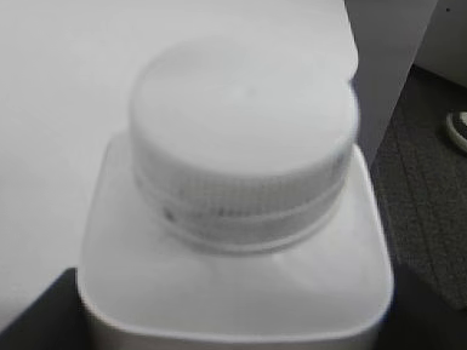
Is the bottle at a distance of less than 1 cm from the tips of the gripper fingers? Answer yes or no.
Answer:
no
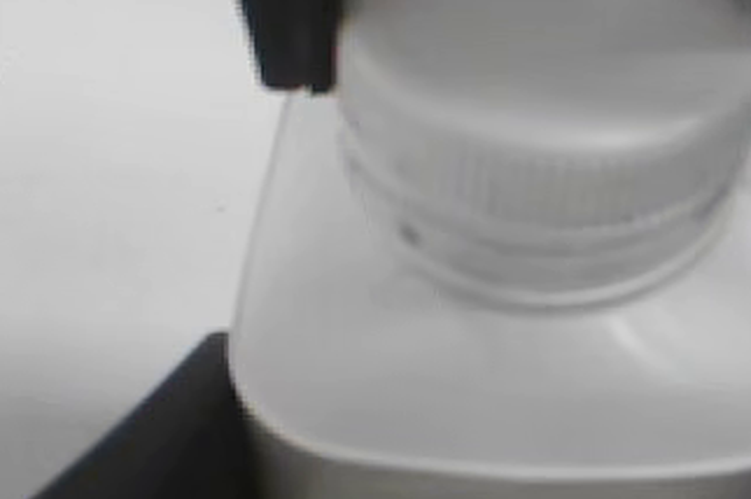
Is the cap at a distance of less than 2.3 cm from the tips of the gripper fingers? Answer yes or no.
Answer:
no
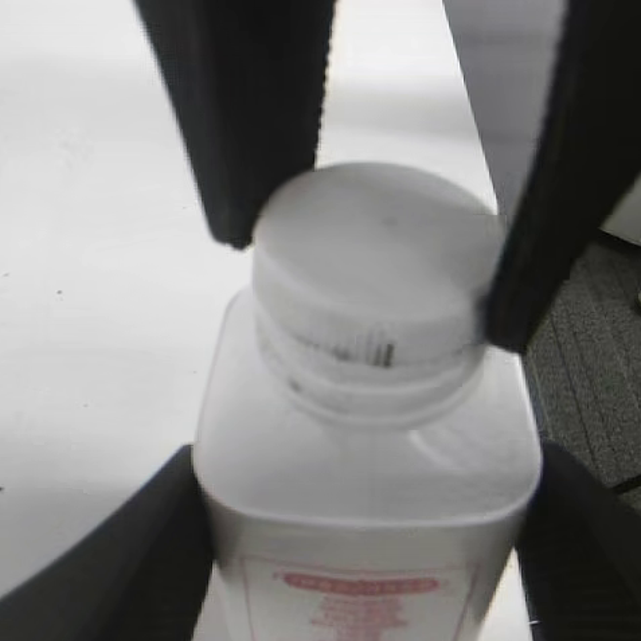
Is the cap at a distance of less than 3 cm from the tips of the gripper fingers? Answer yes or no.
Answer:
no
